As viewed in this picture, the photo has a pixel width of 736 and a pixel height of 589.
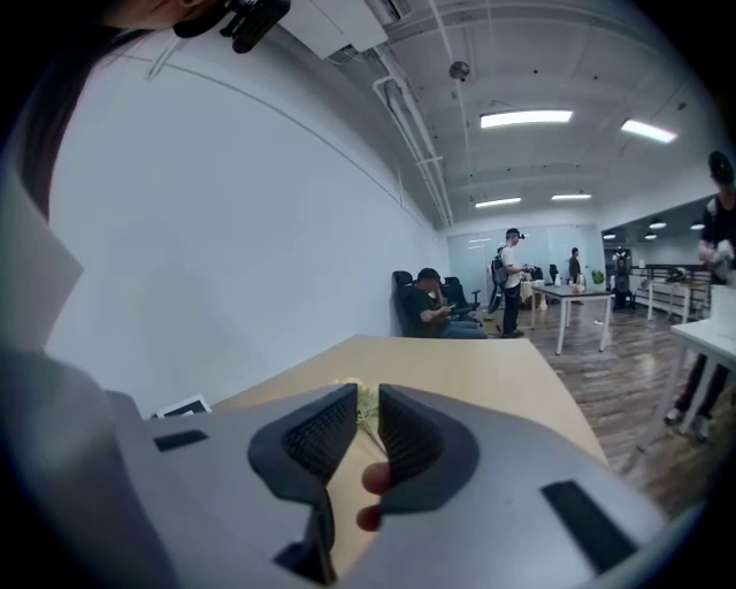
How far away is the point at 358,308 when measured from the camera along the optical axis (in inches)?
49.50

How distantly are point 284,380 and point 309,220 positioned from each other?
0.812 metres

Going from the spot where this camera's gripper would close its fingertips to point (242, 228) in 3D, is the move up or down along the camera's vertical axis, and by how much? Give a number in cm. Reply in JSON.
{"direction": "up", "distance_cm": 33.4}

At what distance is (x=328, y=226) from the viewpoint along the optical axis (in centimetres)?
102.0

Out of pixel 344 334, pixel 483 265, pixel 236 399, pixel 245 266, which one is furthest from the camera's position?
pixel 483 265

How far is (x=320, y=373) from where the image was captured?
669 millimetres

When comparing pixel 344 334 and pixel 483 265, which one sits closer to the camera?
pixel 344 334

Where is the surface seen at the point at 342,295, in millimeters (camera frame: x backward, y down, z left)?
(-1105, -20, 169)

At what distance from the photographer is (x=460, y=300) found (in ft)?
9.344

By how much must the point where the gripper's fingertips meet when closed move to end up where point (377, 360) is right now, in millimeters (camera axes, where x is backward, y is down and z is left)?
(-635, 223, -48)

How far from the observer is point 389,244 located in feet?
5.909

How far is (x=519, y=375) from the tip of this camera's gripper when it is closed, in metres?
0.630

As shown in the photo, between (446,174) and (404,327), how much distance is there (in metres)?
3.972

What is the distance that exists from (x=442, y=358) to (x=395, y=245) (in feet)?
5.004

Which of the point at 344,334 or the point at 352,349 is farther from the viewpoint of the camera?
the point at 344,334

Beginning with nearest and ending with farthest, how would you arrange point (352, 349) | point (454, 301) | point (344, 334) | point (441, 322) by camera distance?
point (352, 349) → point (344, 334) → point (441, 322) → point (454, 301)

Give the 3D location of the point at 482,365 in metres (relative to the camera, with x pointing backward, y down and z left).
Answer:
(-0.557, 0.250, -0.424)

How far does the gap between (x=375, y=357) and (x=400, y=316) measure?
1234 millimetres

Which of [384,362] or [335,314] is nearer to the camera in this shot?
[384,362]

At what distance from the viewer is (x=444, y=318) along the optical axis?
1.557 meters

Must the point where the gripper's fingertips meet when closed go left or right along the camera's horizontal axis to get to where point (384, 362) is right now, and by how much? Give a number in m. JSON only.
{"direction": "right", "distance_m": 0.076}

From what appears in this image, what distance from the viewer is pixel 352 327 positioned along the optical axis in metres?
1.185

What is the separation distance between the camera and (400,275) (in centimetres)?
184.5

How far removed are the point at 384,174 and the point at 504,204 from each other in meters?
4.143

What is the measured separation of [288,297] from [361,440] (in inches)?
25.77

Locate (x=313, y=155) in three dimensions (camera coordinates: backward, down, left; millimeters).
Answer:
(-899, -910, 352)

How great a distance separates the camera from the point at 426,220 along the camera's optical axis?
141.82 inches
